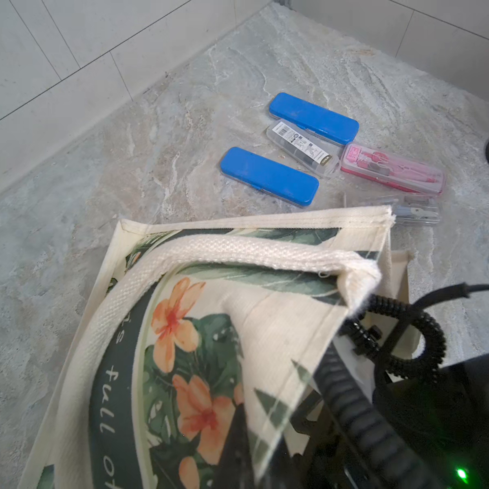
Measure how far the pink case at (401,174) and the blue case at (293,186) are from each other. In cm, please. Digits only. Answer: 16.9
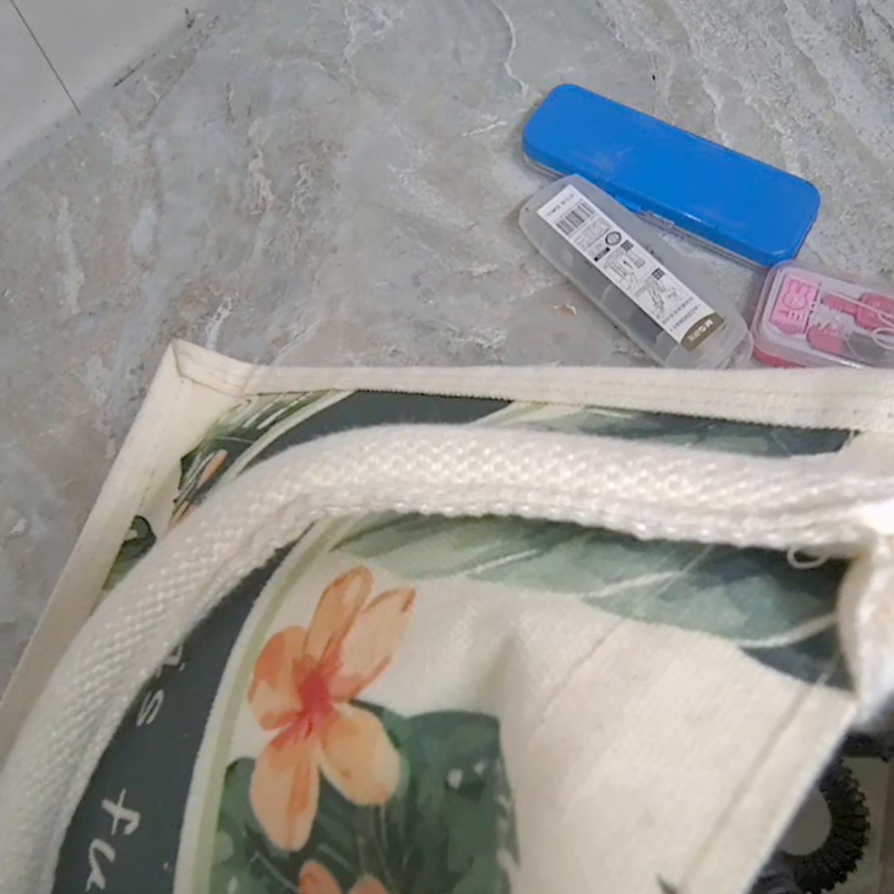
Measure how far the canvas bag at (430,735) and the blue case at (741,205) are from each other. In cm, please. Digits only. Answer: 38.4
